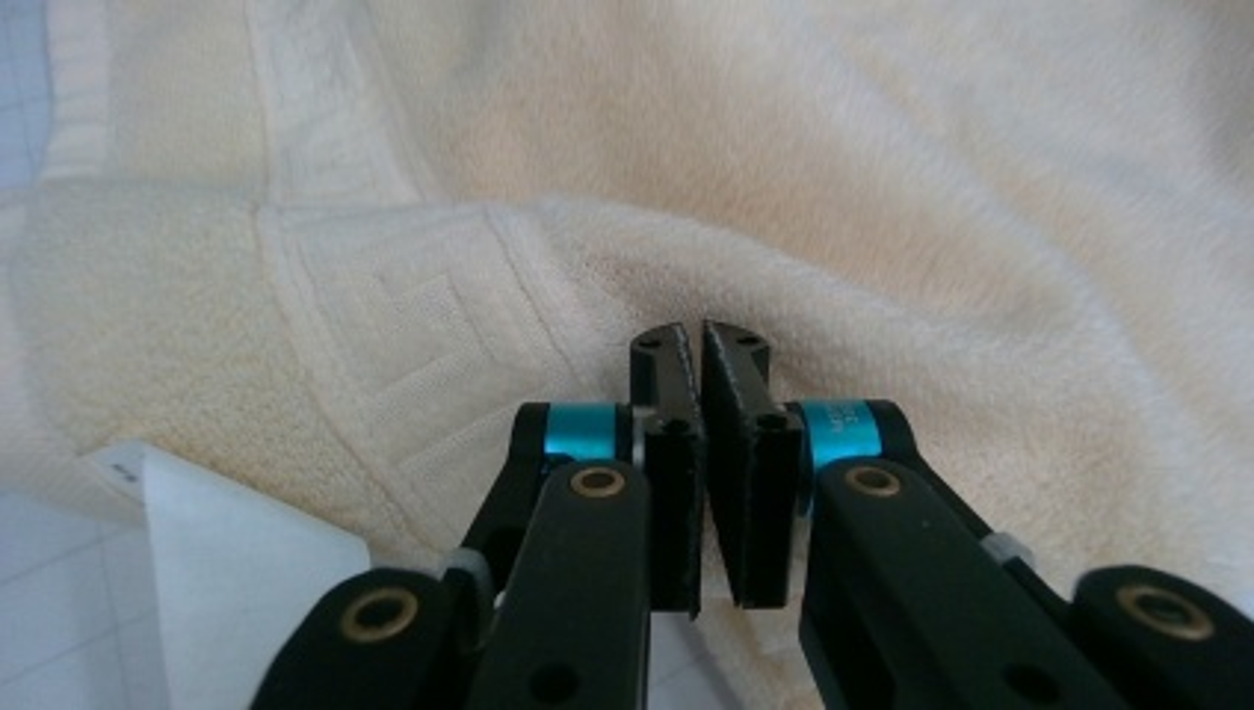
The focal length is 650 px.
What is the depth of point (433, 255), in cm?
16.2
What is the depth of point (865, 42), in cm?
20.6
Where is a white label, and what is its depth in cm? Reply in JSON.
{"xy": [238, 545], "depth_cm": 12.3}
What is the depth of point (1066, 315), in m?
0.16
